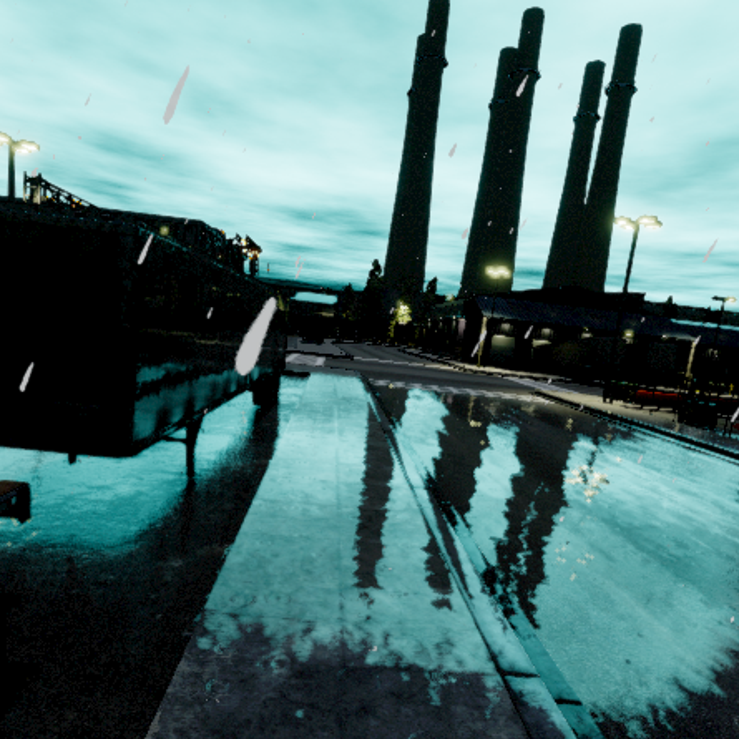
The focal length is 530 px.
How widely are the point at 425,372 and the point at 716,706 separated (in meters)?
38.7

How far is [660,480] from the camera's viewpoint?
1303cm

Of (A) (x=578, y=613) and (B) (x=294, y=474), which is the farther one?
(B) (x=294, y=474)

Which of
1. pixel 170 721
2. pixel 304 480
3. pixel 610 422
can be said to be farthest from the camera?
pixel 610 422

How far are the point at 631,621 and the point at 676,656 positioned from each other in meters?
0.63

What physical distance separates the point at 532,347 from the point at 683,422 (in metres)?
39.3

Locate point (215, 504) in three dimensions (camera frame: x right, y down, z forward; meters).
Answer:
(-2.53, 2.24, 8.50)

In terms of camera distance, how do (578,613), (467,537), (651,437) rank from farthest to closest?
(651,437) → (467,537) → (578,613)

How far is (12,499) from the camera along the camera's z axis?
148 inches

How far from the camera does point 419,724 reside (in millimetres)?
3394

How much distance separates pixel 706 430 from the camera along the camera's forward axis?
2235cm

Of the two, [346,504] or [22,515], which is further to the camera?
[346,504]

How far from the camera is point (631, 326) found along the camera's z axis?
6105cm

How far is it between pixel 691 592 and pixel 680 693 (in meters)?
2.59

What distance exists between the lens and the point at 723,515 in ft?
34.4

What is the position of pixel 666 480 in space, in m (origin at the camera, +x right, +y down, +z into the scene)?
(7.42, 2.84, 13.11)

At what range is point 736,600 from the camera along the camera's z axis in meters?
6.57

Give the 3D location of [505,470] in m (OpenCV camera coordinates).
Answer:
(3.18, 2.43, 12.26)

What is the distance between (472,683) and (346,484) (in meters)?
5.12

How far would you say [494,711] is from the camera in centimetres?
361

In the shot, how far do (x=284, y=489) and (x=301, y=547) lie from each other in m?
2.20

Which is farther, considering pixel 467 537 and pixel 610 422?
pixel 610 422

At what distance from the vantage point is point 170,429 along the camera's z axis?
7875 mm
